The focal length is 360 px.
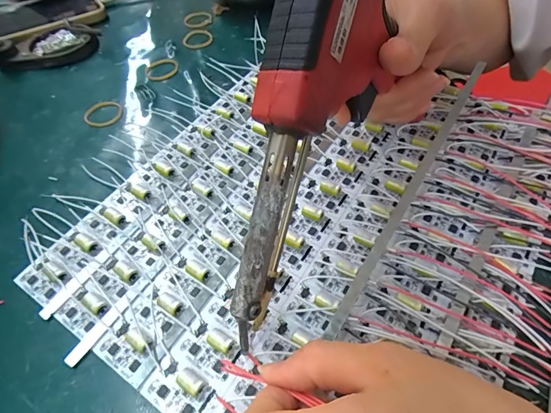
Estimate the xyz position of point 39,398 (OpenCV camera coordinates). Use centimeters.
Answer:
(-11.4, 9.3, 17.9)

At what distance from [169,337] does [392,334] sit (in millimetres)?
111

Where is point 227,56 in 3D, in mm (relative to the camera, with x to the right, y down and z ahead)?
(-45, -142, 340)

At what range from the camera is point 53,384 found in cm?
18.2

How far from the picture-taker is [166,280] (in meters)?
0.209

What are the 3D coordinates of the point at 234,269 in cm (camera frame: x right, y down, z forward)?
(-2.3, 3.6, 20.9)

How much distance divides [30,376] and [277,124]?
175 mm

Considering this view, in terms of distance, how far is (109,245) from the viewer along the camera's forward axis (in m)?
0.223

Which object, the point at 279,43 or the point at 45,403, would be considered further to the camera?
the point at 45,403

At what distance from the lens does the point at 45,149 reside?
0.284 metres

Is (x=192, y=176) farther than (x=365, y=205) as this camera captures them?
Yes

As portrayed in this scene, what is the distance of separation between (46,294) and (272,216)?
14.5 cm

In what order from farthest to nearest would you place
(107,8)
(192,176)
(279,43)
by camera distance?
(107,8)
(192,176)
(279,43)

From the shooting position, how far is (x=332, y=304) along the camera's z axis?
0.186m

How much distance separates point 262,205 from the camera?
15.9 centimetres

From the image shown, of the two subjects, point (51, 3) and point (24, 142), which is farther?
point (51, 3)

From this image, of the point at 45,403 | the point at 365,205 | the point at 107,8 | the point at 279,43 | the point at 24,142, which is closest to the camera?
the point at 279,43

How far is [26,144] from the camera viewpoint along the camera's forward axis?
290mm

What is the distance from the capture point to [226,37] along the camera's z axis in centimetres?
36.2

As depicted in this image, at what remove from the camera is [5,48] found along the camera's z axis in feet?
1.168

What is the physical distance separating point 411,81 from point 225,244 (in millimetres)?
143

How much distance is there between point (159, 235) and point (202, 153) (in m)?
0.068

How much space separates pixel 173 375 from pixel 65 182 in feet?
0.537
